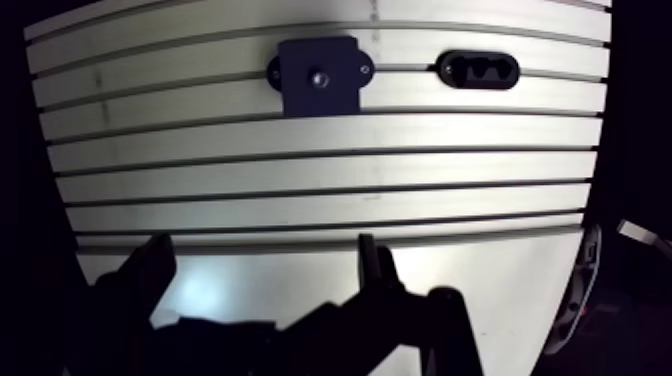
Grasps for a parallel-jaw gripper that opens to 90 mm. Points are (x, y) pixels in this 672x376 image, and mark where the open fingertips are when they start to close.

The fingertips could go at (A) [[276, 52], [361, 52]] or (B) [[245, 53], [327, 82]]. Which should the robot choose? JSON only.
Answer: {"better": "A", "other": "finger_hits_object"}

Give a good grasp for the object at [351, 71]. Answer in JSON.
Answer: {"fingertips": [[276, 78], [365, 72]]}

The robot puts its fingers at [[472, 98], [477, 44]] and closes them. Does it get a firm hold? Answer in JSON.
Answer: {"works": true}

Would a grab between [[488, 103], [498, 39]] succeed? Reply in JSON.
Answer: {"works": true}

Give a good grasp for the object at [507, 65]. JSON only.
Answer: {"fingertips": [[479, 97], [480, 47]]}

